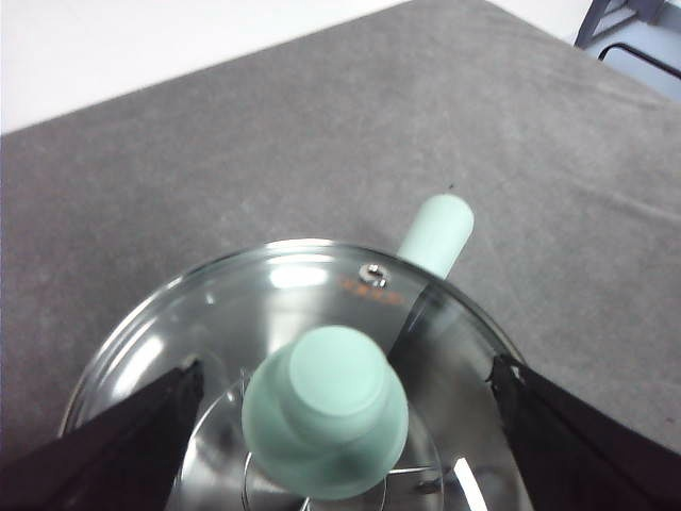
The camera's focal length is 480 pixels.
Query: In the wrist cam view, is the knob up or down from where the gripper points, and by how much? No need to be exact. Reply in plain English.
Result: 0.01 meters down relative to the gripper axis.
